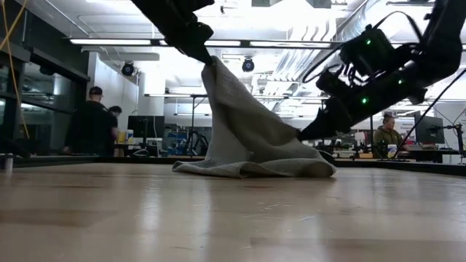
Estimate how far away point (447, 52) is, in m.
0.36
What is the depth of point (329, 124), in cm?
41.3
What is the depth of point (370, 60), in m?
0.40
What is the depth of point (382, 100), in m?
0.40
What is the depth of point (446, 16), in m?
0.39
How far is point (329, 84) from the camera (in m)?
0.41
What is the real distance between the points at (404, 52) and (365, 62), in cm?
5.6
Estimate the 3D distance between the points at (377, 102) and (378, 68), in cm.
5.9
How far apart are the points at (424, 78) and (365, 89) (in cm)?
9.1
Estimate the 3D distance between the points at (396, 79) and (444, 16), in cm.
13.0
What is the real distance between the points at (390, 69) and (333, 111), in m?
0.14
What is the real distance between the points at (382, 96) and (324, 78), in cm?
9.7
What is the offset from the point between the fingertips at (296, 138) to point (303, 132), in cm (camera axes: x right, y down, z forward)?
0.9, -1.2, -1.4
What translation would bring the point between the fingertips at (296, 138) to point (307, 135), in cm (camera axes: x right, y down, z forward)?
1.6, -0.8, -1.9
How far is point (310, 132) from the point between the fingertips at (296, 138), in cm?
3.2
